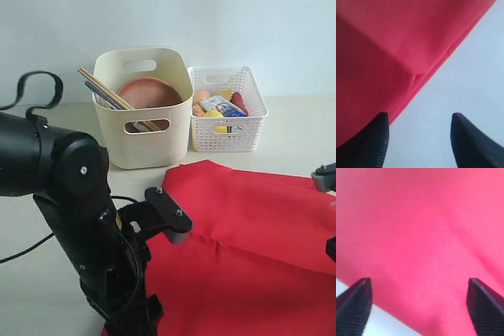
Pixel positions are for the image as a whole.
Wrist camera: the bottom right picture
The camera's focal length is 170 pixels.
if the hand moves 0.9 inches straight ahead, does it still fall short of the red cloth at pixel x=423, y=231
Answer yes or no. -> yes
